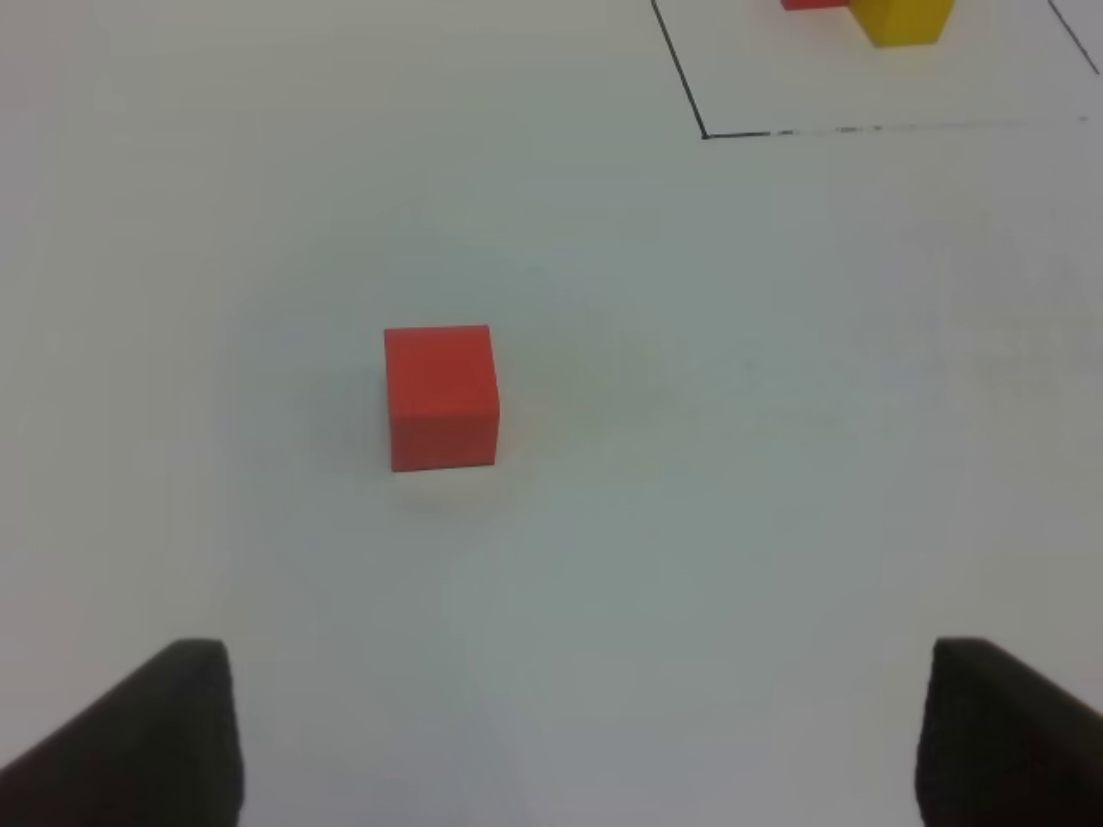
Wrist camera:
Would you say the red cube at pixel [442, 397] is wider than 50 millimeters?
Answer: no
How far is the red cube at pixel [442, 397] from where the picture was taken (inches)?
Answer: 13.9
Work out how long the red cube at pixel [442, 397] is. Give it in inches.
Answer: 2.1
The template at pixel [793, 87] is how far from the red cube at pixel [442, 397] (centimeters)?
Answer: 28.9
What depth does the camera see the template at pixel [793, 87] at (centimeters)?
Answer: 53.5
